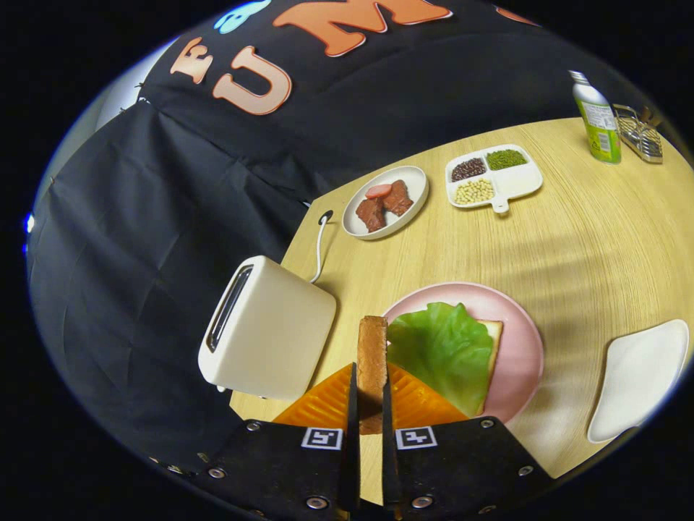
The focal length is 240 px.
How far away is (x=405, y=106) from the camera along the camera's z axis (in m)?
0.517

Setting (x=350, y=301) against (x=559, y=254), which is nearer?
(x=559, y=254)

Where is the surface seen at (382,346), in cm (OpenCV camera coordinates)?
(1.9, 5.7, 12.6)

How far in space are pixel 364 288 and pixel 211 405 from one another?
90.6 cm

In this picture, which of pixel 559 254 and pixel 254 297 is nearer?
pixel 559 254

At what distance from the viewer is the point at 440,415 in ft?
0.240

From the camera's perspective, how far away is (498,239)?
10.21 inches

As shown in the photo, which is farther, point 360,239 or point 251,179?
point 251,179

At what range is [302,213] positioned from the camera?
114.1 centimetres

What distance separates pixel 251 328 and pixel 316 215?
1.793 feet

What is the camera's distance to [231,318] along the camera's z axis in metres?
0.272

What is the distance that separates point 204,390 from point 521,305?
105.8cm

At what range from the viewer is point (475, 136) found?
435 millimetres

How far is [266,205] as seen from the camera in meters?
1.072

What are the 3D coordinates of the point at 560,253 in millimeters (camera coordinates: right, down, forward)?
(236, -12, 185)

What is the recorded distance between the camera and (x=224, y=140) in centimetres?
84.1

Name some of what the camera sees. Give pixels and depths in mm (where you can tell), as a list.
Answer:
- meat plate [386,201]: 465 mm
- pink plate [525,341]: 155 mm
- white tray [639,378]
- toaster [267,329]: 294 mm
- wooden table [596,239]
- leafy greens [442,349]: 201 mm

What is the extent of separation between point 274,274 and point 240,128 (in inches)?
34.52
